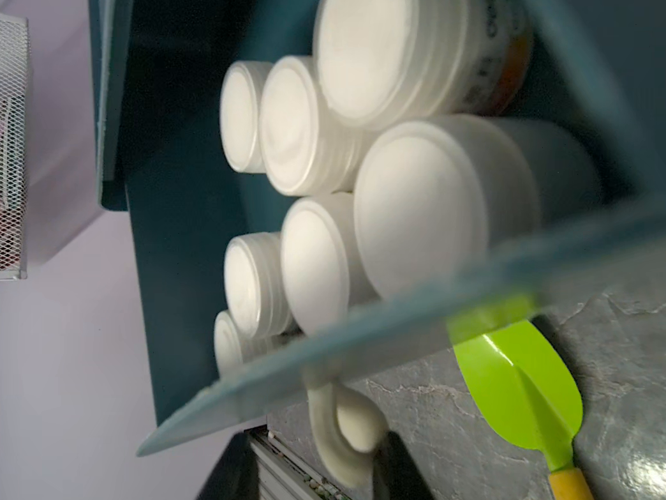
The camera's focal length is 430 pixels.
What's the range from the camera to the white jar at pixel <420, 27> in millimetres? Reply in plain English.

Approximately 71 millimetres.

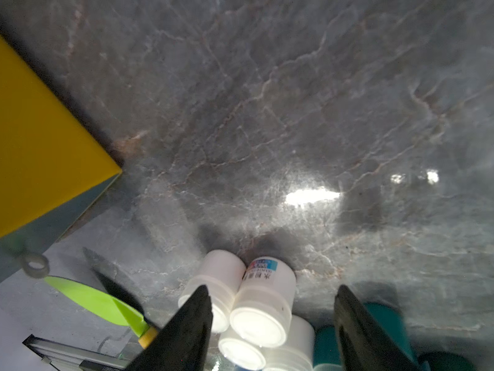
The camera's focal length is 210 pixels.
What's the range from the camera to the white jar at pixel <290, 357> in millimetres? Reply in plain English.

Approximately 135 millimetres.

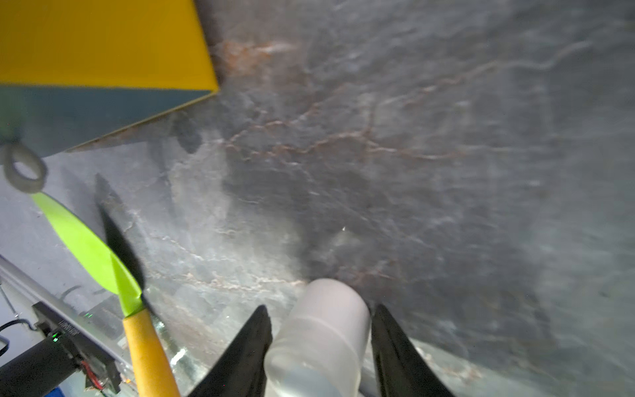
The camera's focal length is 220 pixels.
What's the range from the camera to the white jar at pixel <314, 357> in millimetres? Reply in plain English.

Approximately 73 millimetres.

